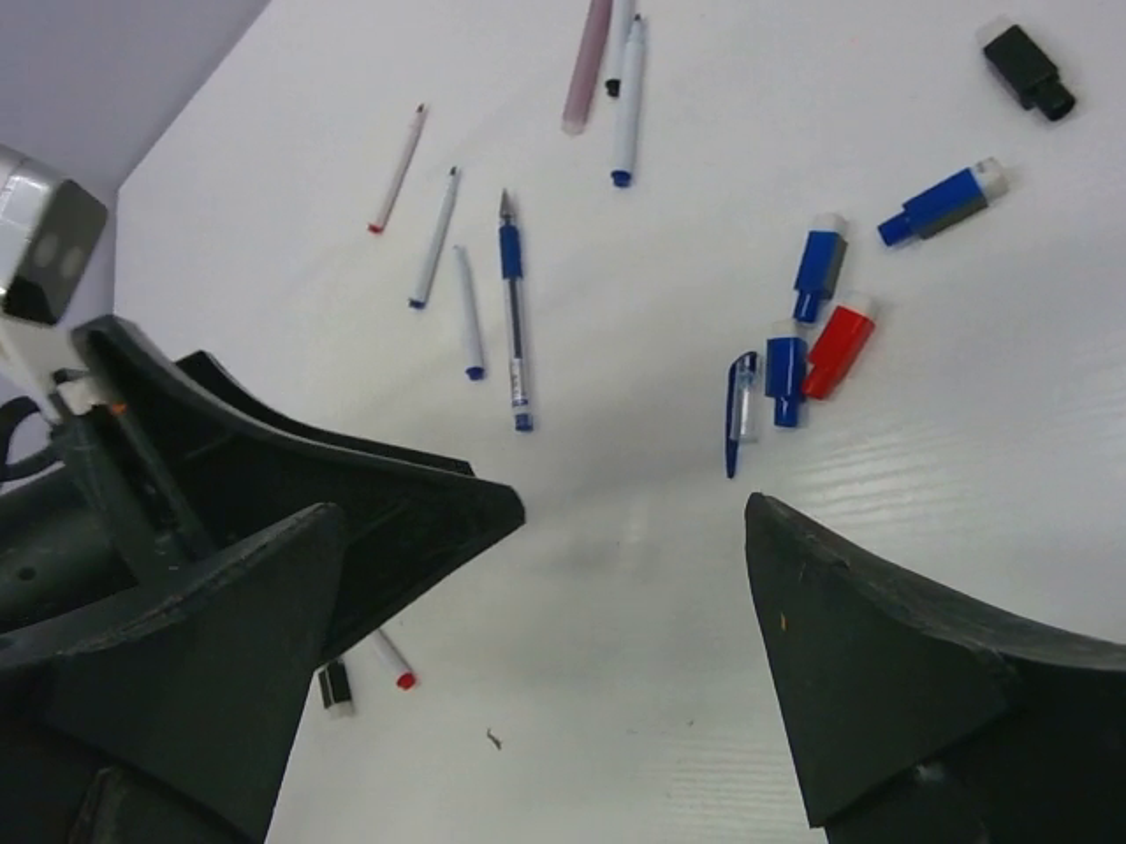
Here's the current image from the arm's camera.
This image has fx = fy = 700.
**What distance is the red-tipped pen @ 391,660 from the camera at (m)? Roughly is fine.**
0.40 m

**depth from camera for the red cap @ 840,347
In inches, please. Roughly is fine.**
10 in

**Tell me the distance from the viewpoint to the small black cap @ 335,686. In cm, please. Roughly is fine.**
42 cm

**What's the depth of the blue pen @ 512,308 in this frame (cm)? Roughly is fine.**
37 cm

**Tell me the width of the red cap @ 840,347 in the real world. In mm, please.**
16 mm

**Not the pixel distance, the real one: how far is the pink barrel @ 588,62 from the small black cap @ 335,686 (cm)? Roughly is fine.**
38 cm

